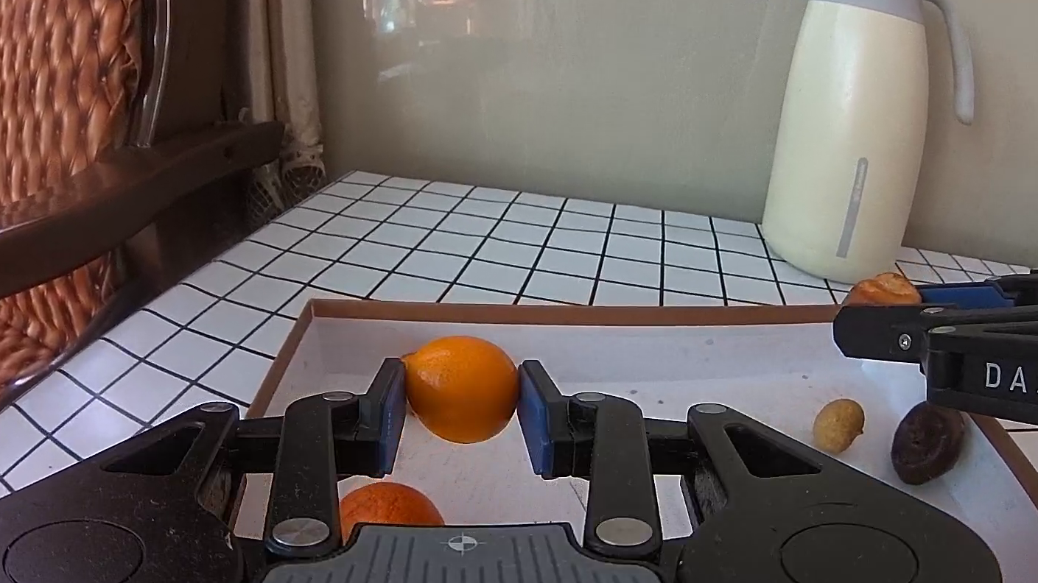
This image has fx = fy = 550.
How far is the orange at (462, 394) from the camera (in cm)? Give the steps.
Real span ≈ 2.9 cm
Opposite edges: (458, 336), (466, 442)
Span in pixels = √((466 - 458)² + (442 - 336)²) = 106 px
Depth = focal length · real span / span in pixels = 550 · 2.9 / 106 = 15.0 cm
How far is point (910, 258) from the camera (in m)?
0.410
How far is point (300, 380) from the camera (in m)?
0.245
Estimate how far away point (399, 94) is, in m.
0.606
